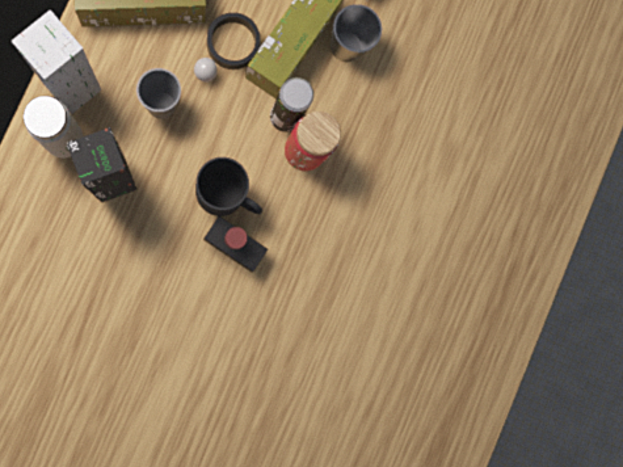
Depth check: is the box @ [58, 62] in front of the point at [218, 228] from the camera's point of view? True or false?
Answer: True.
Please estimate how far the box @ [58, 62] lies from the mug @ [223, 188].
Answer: 34.0 centimeters.
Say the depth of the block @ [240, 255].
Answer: 102.1 centimeters.
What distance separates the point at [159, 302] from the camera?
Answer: 103.1 centimeters.
